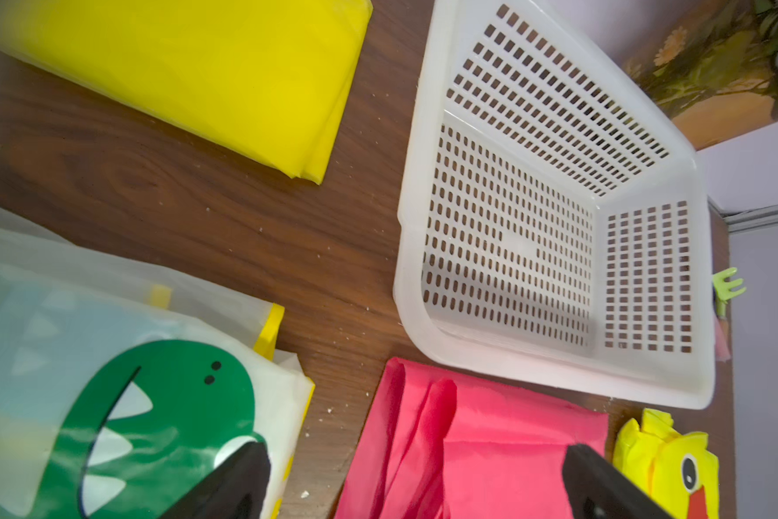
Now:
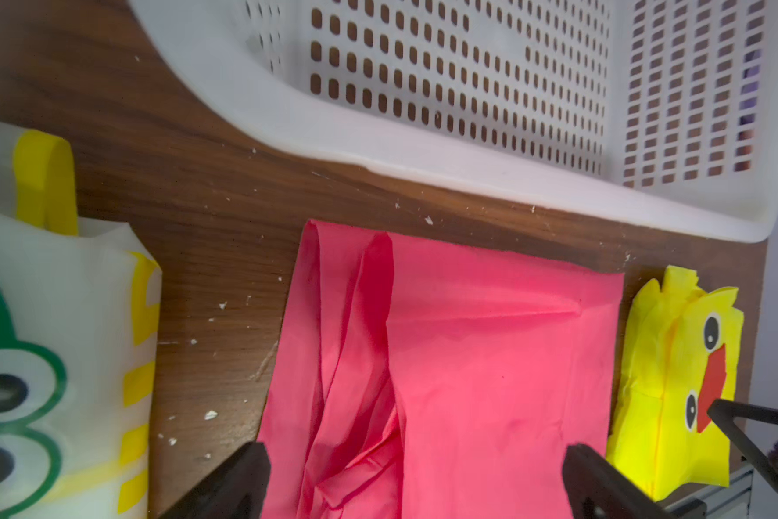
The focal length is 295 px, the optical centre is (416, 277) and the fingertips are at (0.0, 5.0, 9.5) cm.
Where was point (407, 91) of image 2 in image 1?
[462, 276]
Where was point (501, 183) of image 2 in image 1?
[530, 374]
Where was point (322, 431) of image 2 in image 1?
out of view
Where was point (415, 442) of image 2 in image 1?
out of view
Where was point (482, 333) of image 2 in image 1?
[504, 455]
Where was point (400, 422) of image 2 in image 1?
out of view
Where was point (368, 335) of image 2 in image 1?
[426, 447]
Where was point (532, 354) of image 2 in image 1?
[538, 476]
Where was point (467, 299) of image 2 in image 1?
[496, 428]
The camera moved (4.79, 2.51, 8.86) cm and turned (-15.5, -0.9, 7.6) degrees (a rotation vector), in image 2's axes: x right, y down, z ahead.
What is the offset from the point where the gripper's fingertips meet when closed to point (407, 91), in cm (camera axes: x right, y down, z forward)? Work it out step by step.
Match in image 1: (462, 276)
Lens distortion: small, but non-square pixels can throw off triangulation
Depth by eye ~ 18.4 cm
Right of the camera ~ -0.6 cm
Down from the camera ~ -10.9 cm
Offset = (right, down, depth) - fingertips = (-0.6, -10.9, 18.4) - (0.0, 5.0, 9.5) = (-0.6, -15.9, 8.9) cm
Between the fingers? no
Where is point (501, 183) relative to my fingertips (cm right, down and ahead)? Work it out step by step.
Match in image 1: (530, 374)
Lens distortion: small, but non-square pixels can throw off triangulation
Depth by eye ~ 9.6 cm
Right of the camera ~ 2.8 cm
Down from the camera ~ -2.9 cm
Offset = (right, down, depth) - fingertips = (2.8, -2.9, 9.6) - (0.0, 5.0, 9.5) = (2.8, -7.9, 0.1) cm
Between the fingers? no
